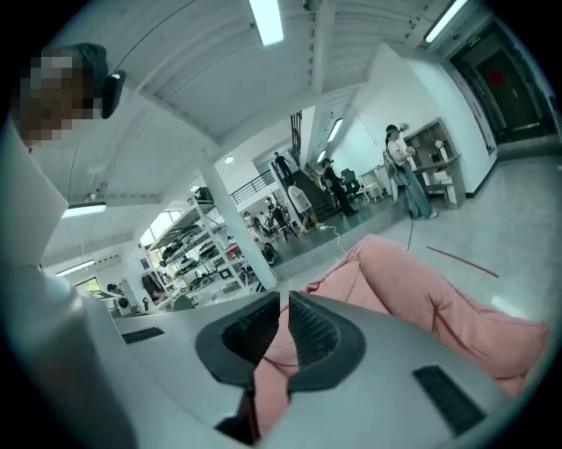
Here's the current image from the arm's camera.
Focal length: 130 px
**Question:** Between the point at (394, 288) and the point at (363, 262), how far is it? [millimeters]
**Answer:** 132 millimeters

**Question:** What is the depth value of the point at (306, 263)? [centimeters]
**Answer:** 247.7 centimeters

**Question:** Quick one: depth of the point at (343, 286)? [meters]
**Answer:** 0.347 meters

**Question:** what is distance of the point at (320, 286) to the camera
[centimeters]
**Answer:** 36.6 centimeters

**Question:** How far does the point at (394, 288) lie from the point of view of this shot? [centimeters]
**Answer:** 31.6 centimeters

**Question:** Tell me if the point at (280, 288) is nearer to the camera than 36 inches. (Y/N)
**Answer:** N

